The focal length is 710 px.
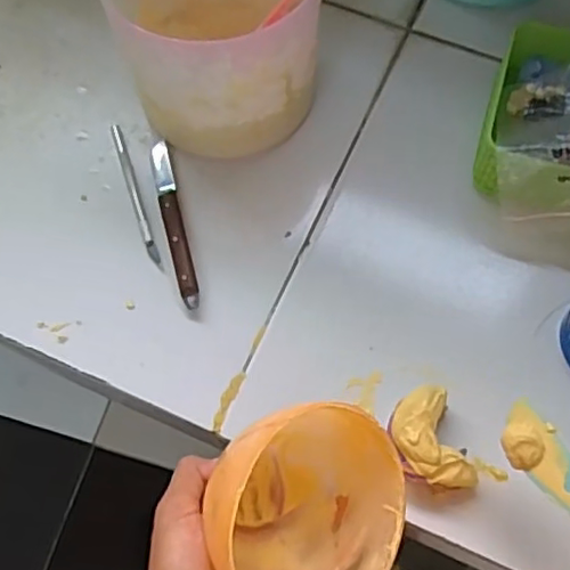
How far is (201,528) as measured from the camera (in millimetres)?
394

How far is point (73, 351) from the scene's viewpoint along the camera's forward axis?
0.541 metres

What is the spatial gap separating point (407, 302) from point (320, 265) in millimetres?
74

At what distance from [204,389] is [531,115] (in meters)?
0.330

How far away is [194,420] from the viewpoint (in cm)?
51.9

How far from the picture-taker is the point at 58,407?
144.3 centimetres

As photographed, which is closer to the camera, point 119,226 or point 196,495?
point 196,495

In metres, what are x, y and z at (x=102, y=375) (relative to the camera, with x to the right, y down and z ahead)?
(-0.135, 0.067, 0.530)

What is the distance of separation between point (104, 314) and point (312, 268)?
16.6 centimetres

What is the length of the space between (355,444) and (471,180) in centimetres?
26.0

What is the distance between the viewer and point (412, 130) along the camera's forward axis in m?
0.603

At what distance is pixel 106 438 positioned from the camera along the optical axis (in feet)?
4.436

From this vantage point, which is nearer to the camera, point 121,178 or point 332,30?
point 121,178

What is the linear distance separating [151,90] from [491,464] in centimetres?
37.2

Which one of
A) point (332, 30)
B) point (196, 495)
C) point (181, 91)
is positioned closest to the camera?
point (196, 495)

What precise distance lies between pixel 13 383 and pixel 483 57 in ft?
3.734

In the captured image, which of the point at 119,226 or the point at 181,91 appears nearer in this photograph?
the point at 181,91

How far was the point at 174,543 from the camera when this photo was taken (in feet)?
1.259

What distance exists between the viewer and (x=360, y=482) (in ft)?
1.462

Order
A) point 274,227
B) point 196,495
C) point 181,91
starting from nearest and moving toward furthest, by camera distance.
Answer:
point 196,495
point 181,91
point 274,227

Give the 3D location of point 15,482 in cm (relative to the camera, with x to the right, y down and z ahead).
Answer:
(-52.7, 38.6, 140.8)

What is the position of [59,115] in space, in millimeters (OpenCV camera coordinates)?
(-196, -147, 618)

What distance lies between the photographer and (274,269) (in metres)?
0.560
